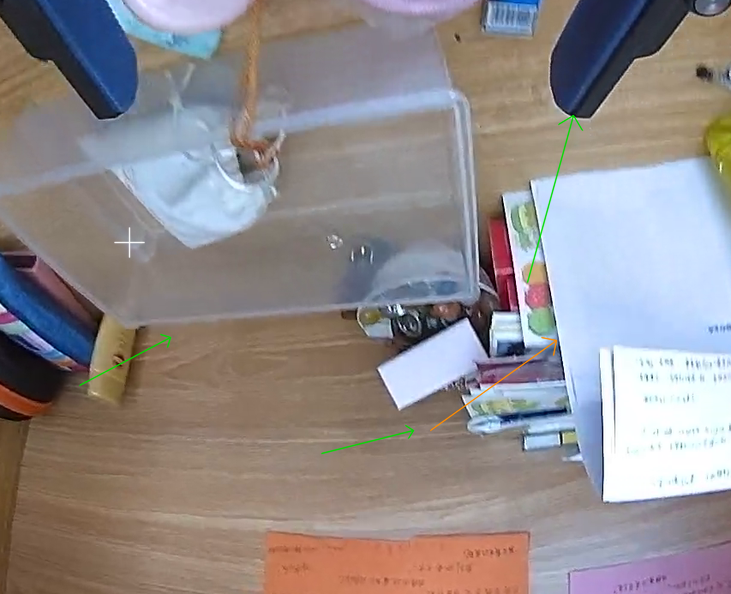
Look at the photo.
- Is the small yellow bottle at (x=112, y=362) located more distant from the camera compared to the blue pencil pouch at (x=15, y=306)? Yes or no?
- yes
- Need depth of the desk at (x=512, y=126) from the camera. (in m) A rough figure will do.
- ~0.29m
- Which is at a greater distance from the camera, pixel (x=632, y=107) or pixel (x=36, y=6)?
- pixel (x=632, y=107)
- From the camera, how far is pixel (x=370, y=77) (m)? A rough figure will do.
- ~0.20m
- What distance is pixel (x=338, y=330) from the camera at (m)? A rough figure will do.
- ~0.47m
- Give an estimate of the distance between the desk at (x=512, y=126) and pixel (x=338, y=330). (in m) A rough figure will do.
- ~0.25m
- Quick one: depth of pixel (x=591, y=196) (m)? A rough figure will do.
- ~0.32m
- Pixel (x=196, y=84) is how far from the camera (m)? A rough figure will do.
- ~0.23m
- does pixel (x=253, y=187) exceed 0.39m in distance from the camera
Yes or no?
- no
